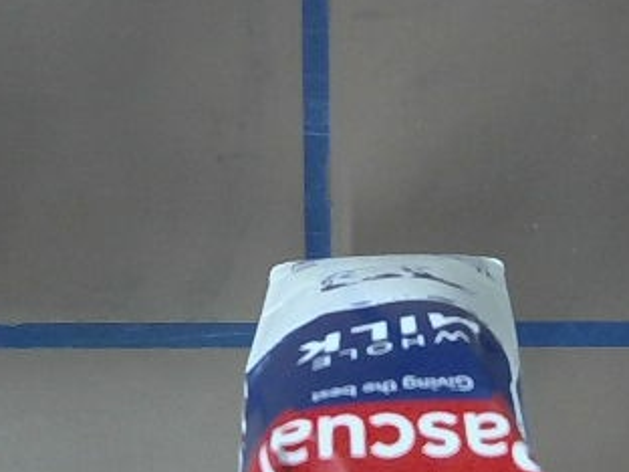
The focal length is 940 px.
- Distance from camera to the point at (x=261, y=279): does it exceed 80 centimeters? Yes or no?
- No
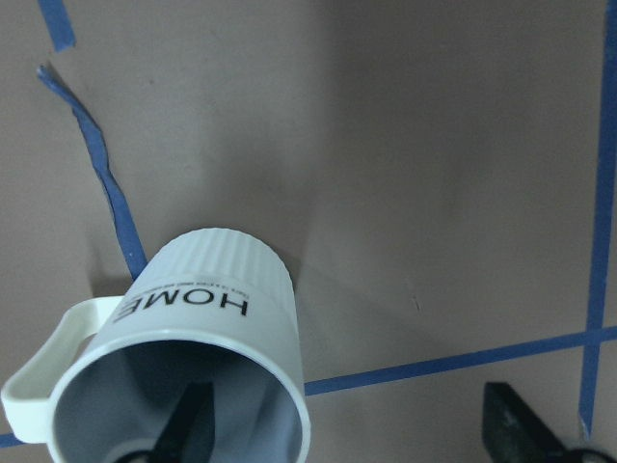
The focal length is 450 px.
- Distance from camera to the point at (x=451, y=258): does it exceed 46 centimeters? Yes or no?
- No
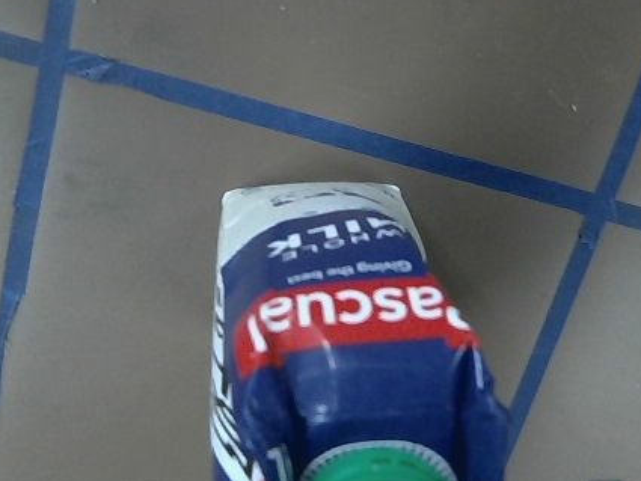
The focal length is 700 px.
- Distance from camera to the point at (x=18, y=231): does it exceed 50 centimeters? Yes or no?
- No
